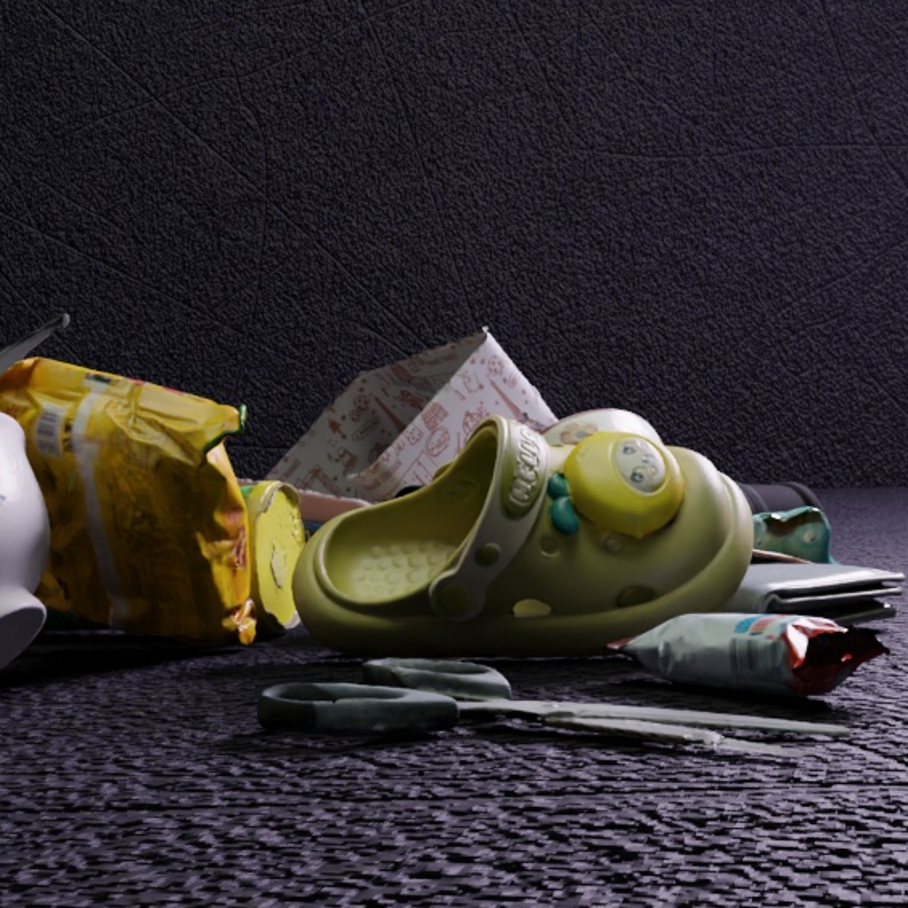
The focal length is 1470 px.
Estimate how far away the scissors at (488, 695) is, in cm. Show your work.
Edges: (258, 703), (846, 729)
Actual size parallel to the image plane ≈ 17.5 cm
Size in the image = √((846 - 258)² + (729 - 703)²) = 589 px
Depth = focal length · actual size / size in the image = 1470 · 17.5 / 589 = 43.7 cm
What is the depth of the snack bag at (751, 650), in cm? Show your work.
Edges: (619, 644), (872, 659)
Actual size parallel to the image plane ≈ 8.5 cm
Size in the image = √((872 - 619)² + (659 - 644)²) = 253 px
Depth = focal length · actual size / size in the image = 1470 · 8.5 / 253 = 49.4 cm
